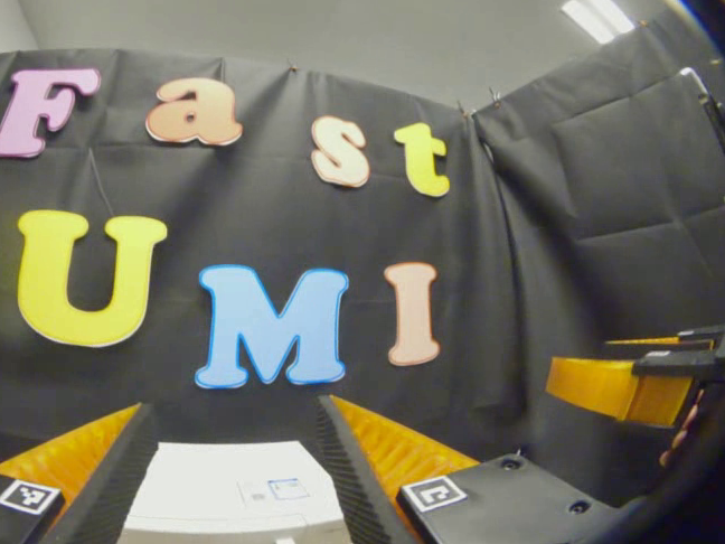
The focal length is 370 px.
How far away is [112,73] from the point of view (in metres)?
0.696

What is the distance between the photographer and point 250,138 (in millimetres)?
868

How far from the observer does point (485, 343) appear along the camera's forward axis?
105.5 centimetres

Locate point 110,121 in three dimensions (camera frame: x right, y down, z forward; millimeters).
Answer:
(-619, -446, 668)

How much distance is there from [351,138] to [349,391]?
0.821 m

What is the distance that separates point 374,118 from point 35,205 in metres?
1.080

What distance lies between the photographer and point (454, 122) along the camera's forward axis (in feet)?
4.476

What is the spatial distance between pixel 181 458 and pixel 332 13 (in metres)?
2.702

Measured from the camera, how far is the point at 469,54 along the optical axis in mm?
2225

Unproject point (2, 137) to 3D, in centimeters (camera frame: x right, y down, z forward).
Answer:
(-86.7, -38.7, 48.6)

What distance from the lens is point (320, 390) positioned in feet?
2.665

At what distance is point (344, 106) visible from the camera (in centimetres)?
108.9

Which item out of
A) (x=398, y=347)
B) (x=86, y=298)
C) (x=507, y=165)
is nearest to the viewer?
(x=86, y=298)

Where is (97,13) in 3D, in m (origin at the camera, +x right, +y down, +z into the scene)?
(-1.659, -2.132, 1.361)

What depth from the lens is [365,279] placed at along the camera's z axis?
0.942 metres

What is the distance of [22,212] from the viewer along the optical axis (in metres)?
0.502

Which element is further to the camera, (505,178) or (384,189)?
(505,178)

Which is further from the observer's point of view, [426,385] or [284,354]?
[426,385]

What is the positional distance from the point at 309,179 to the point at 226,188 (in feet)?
0.762

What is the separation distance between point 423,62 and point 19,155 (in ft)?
8.952

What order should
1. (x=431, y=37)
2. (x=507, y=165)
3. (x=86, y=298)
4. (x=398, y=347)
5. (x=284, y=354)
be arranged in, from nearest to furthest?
(x=86, y=298) < (x=284, y=354) < (x=398, y=347) < (x=507, y=165) < (x=431, y=37)

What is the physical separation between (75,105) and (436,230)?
45.25 inches

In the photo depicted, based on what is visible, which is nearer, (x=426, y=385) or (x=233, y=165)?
(x=233, y=165)
